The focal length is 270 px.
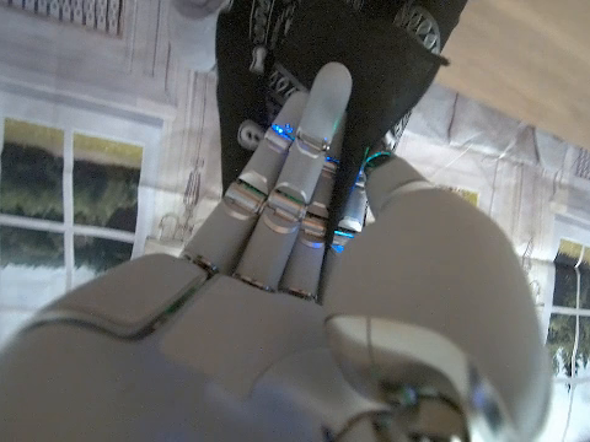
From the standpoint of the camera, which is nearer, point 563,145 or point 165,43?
point 165,43

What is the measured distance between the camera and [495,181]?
43.8cm

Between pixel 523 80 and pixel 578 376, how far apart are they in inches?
21.04

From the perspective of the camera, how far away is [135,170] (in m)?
0.424

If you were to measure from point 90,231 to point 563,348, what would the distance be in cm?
83.0

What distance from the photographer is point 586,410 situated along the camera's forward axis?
467 mm

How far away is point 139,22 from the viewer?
397 millimetres

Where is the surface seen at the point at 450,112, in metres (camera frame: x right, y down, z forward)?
(0.259, -0.166, 0.430)

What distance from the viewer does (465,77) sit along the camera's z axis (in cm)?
38.3

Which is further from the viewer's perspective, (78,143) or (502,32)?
(78,143)

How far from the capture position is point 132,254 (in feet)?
1.441

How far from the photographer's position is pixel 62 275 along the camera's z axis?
0.446 metres

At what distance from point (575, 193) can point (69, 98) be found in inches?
33.35

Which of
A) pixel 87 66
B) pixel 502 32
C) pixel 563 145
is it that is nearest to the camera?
pixel 502 32

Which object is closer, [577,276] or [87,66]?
[87,66]

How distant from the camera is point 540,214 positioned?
445 millimetres

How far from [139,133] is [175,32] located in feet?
0.443

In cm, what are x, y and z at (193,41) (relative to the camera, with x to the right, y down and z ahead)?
(-13.5, -22.8, 40.3)

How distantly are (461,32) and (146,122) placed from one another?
420 mm

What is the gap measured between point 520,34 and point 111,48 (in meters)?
0.498

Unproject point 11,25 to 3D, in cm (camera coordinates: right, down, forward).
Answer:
(-34.2, -22.1, 38.9)

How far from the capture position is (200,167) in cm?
42.5

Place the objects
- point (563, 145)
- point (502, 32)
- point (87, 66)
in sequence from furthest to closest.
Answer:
1. point (563, 145)
2. point (87, 66)
3. point (502, 32)
